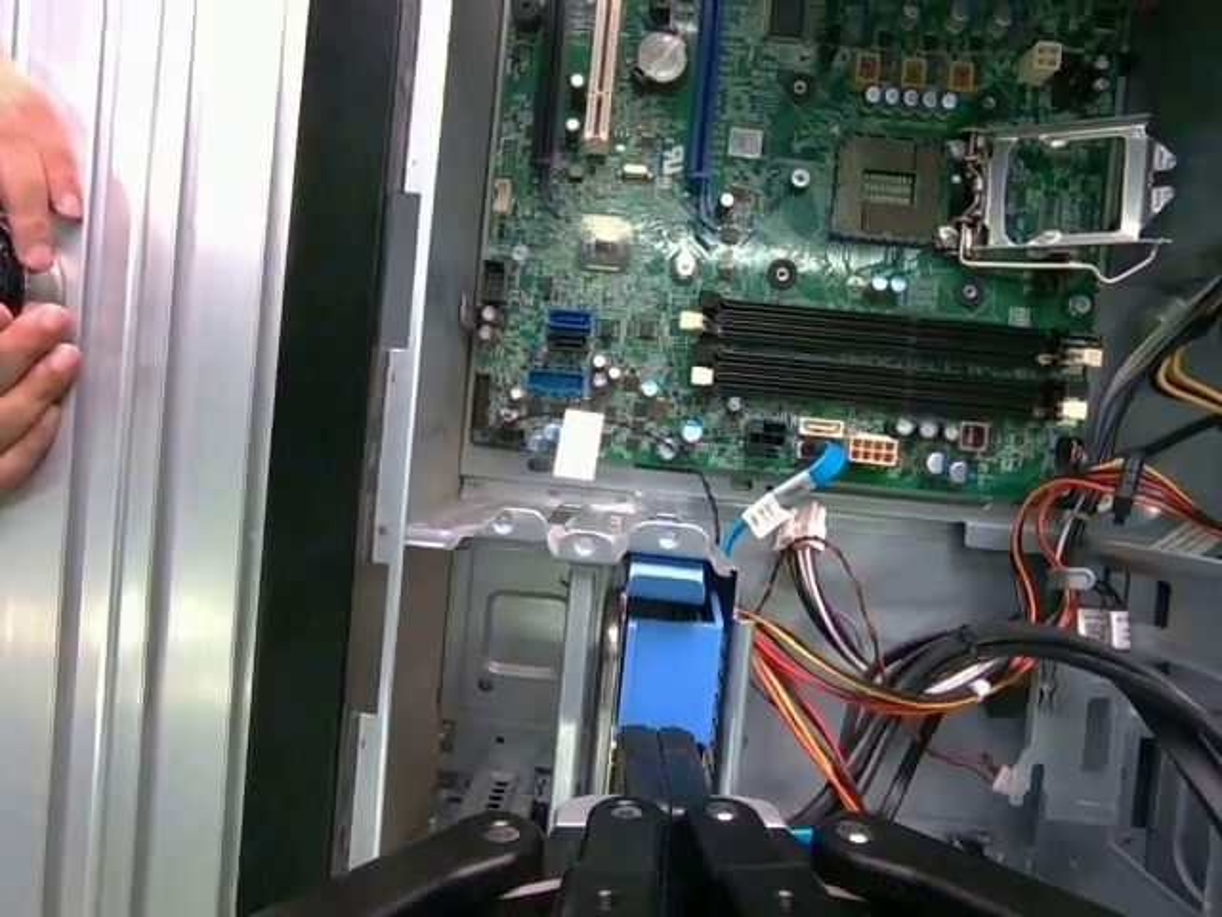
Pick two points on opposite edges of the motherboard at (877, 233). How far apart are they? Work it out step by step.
True size: about 23.8 cm
Endpoints: (490, 201), (1104, 252)
Size in the image = sqrt((1104 - 490)^2 + (252 - 201)^2) = 616 px
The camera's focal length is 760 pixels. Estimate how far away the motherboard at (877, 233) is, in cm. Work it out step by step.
Depth = focal length * true size / size in the image = 760 * 23.8 / 616 = 29.4 cm
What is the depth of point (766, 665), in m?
0.261
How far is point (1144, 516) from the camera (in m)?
0.264
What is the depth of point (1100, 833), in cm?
26.5
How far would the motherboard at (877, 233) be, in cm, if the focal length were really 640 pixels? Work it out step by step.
Depth = focal length * true size / size in the image = 640 * 23.8 / 616 = 24.7 cm
